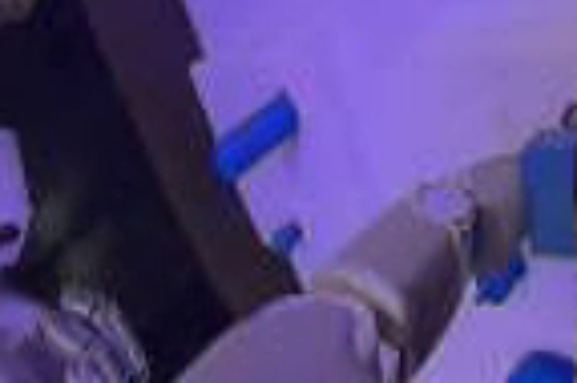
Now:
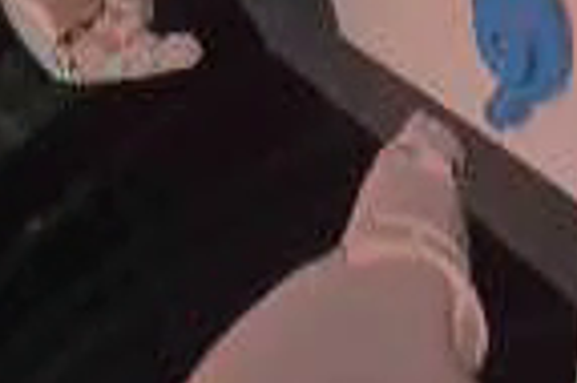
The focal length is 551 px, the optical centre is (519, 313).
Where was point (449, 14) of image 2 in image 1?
out of view
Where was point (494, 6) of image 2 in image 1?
out of view
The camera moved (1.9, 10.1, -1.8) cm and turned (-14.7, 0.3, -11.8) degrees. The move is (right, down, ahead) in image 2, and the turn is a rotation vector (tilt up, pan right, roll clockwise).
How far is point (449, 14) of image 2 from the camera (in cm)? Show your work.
Match in image 1: out of view, so can't triangulate
Depth ≈ 30.9 cm
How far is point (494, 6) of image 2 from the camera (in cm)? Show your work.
Match in image 1: out of view, so can't triangulate
Depth ≈ 25.3 cm
